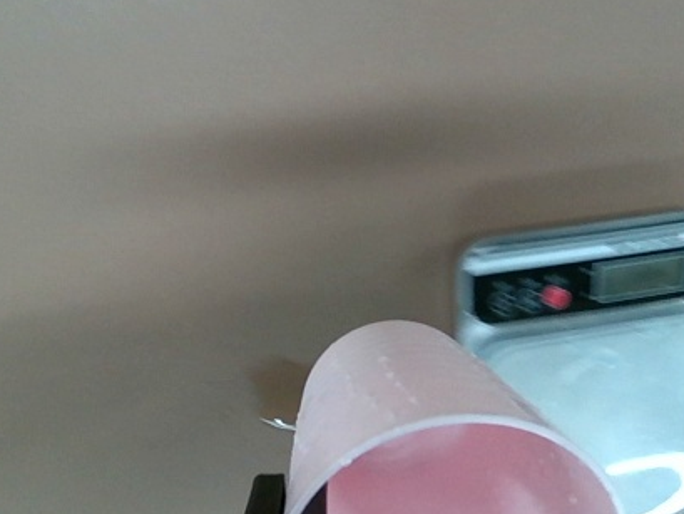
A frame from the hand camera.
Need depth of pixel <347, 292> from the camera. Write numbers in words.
Thirty-five centimetres

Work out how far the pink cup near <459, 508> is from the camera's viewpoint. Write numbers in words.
Twenty centimetres

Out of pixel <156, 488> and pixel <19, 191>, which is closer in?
Pixel <19, 191>

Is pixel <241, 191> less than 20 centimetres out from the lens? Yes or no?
No

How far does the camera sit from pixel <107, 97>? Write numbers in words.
Thirty centimetres

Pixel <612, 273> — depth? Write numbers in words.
Thirty-five centimetres

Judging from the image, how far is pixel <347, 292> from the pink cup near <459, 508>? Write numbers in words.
Sixteen centimetres

